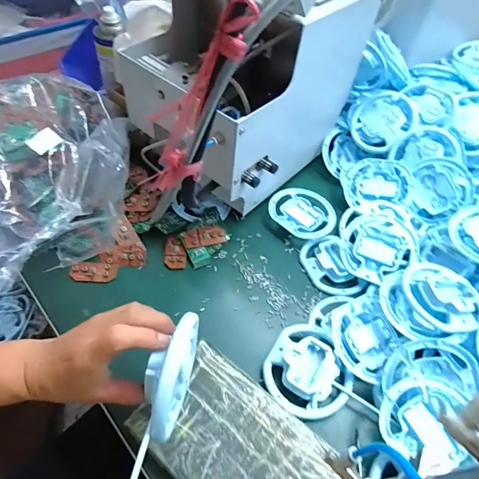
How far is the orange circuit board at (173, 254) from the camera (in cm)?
52.8
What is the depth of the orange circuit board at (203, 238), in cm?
54.2
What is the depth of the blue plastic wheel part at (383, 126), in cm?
61.8
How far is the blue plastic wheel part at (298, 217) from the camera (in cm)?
58.7
